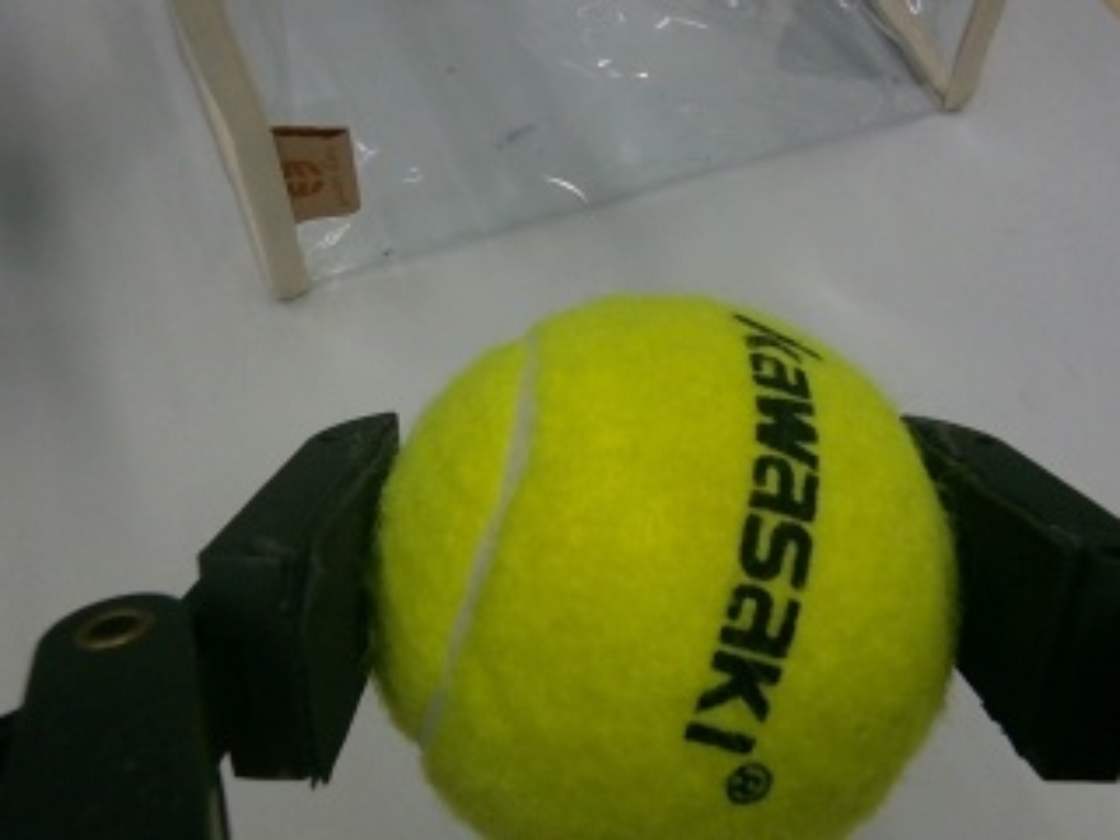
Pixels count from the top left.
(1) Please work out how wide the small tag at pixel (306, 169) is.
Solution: 0.018m
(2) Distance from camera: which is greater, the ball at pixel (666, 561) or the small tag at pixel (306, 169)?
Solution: the small tag
